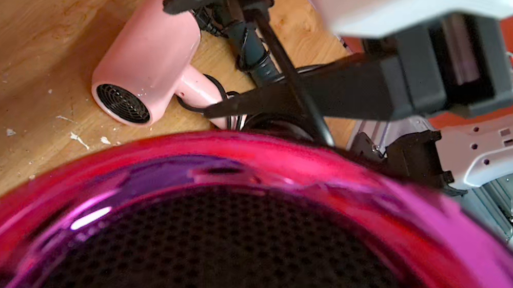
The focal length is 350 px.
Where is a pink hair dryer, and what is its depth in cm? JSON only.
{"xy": [143, 70], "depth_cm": 31.3}
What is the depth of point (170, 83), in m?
0.329
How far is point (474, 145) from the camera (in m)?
0.400
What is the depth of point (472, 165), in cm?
39.2
